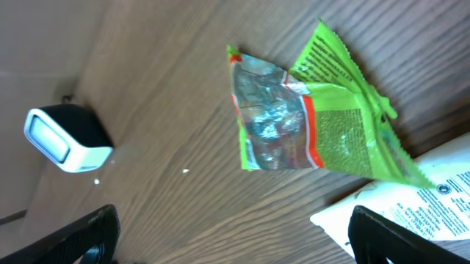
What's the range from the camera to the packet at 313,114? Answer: 21.7 centimeters
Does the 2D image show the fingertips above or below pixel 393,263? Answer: Above
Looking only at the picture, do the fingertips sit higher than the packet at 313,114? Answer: No
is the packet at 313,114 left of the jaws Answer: No
